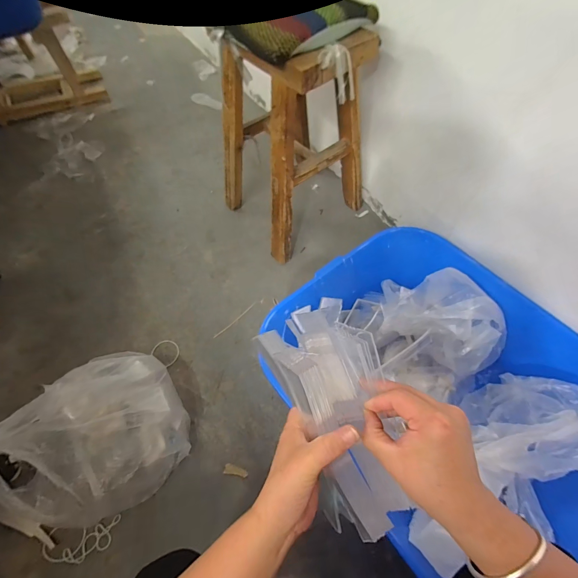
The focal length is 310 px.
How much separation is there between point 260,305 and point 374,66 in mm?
627

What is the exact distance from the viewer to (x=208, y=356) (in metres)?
0.78

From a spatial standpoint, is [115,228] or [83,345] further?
[115,228]

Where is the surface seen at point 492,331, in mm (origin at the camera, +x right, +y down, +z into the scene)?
(396, 84, 613)

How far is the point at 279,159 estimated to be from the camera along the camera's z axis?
0.68 m

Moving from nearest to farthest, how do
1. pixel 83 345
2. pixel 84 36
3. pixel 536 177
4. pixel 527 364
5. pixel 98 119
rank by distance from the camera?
pixel 536 177 → pixel 527 364 → pixel 83 345 → pixel 98 119 → pixel 84 36

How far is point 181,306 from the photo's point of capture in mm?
850

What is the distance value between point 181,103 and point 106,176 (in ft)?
1.50

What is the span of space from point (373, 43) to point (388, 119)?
0.22 meters

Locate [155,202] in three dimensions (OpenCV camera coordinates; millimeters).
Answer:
(-442, -288, 1043)

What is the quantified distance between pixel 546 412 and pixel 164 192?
1.16 m

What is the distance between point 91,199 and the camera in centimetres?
105.1

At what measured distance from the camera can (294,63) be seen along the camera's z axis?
51.9 cm

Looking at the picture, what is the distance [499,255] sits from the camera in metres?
0.72

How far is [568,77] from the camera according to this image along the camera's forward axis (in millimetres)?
438

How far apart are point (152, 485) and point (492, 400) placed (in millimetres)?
707

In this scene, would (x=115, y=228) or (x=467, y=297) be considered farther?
(x=115, y=228)

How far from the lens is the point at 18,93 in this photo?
1297mm

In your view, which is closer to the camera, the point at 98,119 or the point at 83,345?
the point at 83,345

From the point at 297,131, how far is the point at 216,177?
0.32m

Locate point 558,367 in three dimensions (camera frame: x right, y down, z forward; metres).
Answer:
(0.527, 0.153, 0.616)

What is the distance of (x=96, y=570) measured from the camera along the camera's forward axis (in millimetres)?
577

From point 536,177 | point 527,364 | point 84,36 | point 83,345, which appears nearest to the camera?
point 536,177
